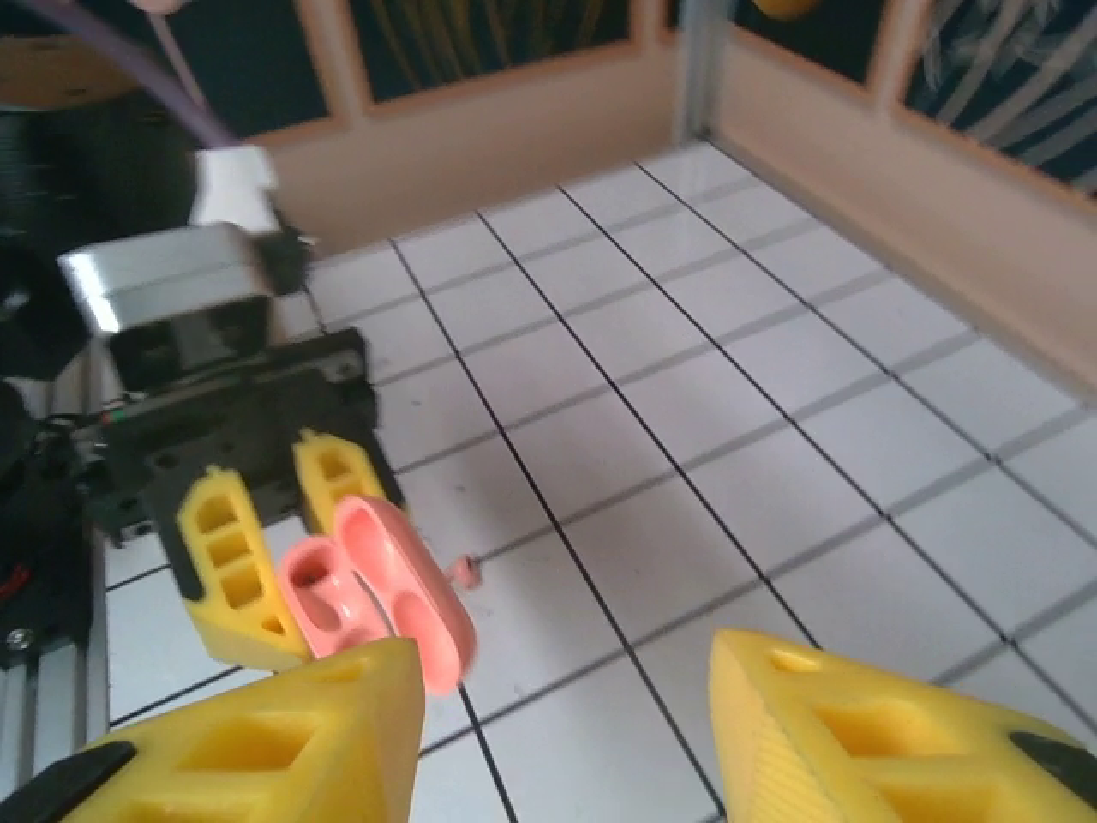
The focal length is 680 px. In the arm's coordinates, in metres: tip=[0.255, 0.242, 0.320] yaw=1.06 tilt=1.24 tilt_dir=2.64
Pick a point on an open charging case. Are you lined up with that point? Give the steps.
Open charging case: at (381, 592)
Spot straight below the gripper: below the image
Error right in the image ≈ -0.052 m
Error up in the image ≈ 0.056 m
Image right, in the arm's axes = (cos(yaw), sin(yaw)) = (cos(1.06), sin(1.06)) = (0.489, 0.872)
Image up, in the arm's axes = (-sin(yaw), cos(yaw)) = (-0.872, 0.489)
Move = error right * image right + error up * image up = -0.052 * (0.489, 0.872) + 0.056 * (-0.872, 0.489) = (-0.074, -0.018) m
Target = tip + move = (0.255, 0.242) + (-0.074, -0.018) = (0.181, 0.224) m
Distance to move = sqrt((-0.074)^2 + (-0.018)^2) = 0.076 m
Lined up (within 0.02 m)? 0.076 >= 0.02, so no
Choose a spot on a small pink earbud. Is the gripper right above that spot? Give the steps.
Small pink earbud: at (467, 571)
Spot straight below the gripper: below the image
Error right in the image ≈ -0.068 m
Error up in the image ≈ 0.197 m
Image right, in the arm's axes = (cos(yaw), sin(yaw)) = (cos(1.06), sin(1.06)) = (0.489, 0.872)
Image up, in the arm's axes = (-sin(yaw), cos(yaw)) = (-0.872, 0.489)
Move = error right * image right + error up * image up = -0.068 * (0.489, 0.872) + 0.197 * (-0.872, 0.489) = (-0.205, 0.037) m
Target = tip + move = (0.255, 0.242) + (-0.205, 0.037) = (0.050, 0.279) m
Distance to move = sqrt((-0.205)^2 + 0.037^2) = 0.208 m
Lined up (within 0.02 m)? 0.208 >= 0.02, so no
